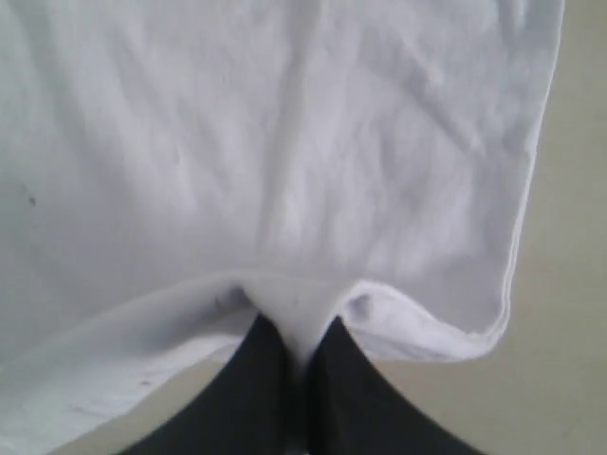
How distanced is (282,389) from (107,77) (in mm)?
235

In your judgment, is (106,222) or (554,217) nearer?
(554,217)

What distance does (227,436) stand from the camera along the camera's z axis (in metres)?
0.062

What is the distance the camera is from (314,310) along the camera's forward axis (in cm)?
10.7

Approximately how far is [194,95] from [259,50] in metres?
0.042

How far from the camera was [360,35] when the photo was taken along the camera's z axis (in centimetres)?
23.2

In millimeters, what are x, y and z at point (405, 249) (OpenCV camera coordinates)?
(51, 21, 228)

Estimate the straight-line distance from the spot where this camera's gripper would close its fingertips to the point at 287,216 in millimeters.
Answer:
125

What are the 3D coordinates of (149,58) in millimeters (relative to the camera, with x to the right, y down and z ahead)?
(-83, -82, 258)

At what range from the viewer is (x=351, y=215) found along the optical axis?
9.22 inches

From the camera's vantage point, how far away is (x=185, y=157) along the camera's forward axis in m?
0.254

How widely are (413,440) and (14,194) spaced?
0.286 meters

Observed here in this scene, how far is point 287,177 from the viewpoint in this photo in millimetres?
241

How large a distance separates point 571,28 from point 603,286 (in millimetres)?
116

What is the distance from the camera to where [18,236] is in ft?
0.911

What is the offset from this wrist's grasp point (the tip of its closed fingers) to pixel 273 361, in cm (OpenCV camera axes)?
(-0.5, -0.4, -3.5)

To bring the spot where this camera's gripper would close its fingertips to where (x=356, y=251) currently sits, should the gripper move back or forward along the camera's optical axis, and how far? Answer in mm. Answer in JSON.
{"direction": "forward", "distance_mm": 114}

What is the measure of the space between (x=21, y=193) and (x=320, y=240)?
180mm

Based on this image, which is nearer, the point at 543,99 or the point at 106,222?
the point at 543,99

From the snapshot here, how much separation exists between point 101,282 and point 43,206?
5.8 cm

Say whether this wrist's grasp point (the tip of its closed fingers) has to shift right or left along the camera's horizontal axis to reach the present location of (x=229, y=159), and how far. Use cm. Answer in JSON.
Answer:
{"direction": "left", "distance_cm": 3.8}

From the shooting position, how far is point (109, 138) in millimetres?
264

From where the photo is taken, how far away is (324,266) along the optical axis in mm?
237

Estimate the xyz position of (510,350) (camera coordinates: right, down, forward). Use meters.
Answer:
(0.096, 0.066, 0.217)

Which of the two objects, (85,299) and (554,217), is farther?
(85,299)
